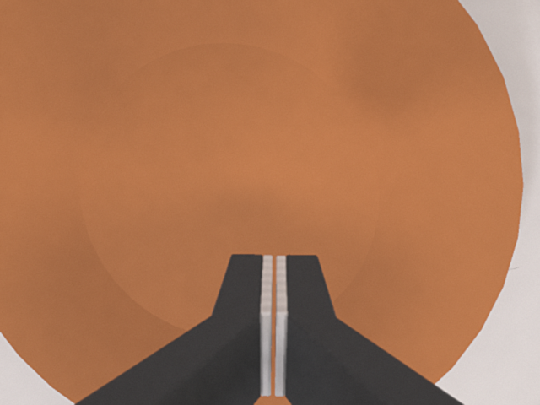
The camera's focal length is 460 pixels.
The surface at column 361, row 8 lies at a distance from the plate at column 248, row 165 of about 6.4 centimetres.
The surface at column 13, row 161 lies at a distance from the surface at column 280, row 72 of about 10.2 centimetres.
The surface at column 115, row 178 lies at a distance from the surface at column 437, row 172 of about 11.6 centimetres.
